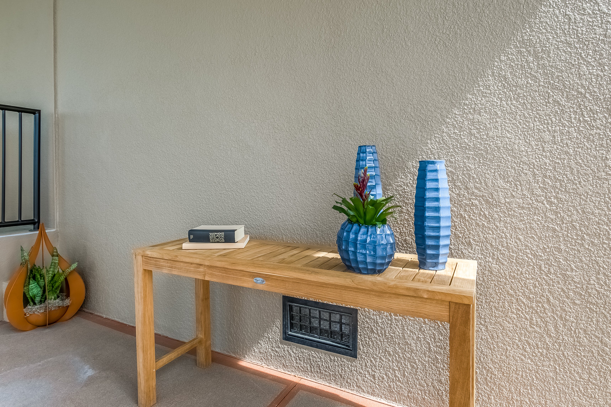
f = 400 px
the depth at the black hardcover book at column 216, row 234 in metres? Just the number.
Answer:
1.51
I want to know how far the table leg at column 203, row 322 is from the camera. [metres] Just the number.
Answer:
1.81
Camera distance of the slatted wooden tabletop at column 325, row 271 in metres? Just the number.
Answer:
1.21
What is the depth value of the cream-colored book at column 217, row 245 in metres? Just the number.
Answer:
1.51
I need to know which is nearer the camera, pixel column 562, row 324 or pixel column 148, row 213.
Answer:
pixel column 562, row 324
Quick one: depth of pixel column 30, row 49 in metres? Just the number.
Answer:
2.61
how far away is pixel column 562, row 324 from the table leg at column 203, row 322
[metres] Just the number.
Answer:
1.41
Report the point-to-point distance between the black hardcover book at column 216, row 234 and the cream-colored book at column 217, row 245. [metres] Just the number.
Answer:
0.04
